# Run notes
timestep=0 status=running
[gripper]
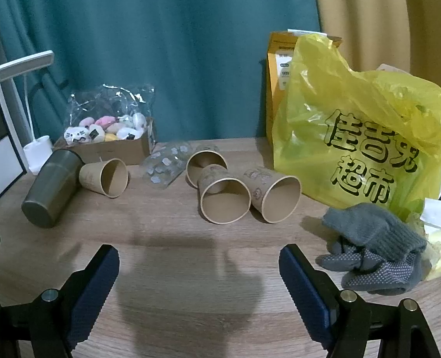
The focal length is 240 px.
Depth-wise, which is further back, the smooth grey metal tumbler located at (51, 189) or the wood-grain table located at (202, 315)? the smooth grey metal tumbler
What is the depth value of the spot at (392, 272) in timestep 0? 190 mm
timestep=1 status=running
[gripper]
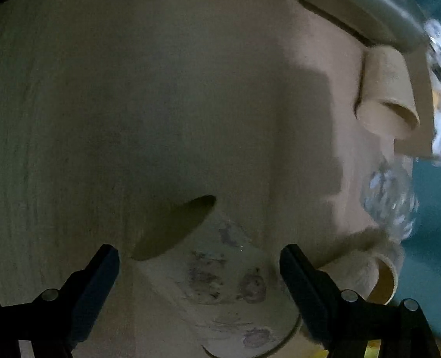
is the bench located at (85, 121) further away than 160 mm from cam no
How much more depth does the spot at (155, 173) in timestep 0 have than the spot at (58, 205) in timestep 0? 87 mm
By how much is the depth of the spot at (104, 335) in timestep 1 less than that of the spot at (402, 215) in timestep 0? 146 mm
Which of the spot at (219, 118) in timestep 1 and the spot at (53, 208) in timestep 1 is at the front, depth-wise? the spot at (53, 208) in timestep 1
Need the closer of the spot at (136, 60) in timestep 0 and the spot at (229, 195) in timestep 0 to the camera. the spot at (229, 195) in timestep 0
